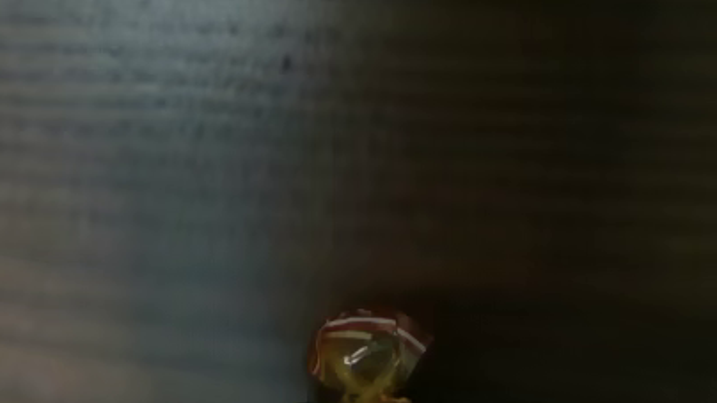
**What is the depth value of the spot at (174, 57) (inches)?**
3.4 in, roughly.

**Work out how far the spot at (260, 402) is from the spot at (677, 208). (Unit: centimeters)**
7.6 cm

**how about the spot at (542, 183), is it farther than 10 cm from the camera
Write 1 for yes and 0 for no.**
0

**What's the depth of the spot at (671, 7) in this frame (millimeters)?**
It's roughly 78 mm from the lens.

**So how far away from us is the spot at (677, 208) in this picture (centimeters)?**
Roughly 8.6 cm.

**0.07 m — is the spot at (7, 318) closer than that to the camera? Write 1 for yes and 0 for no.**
0

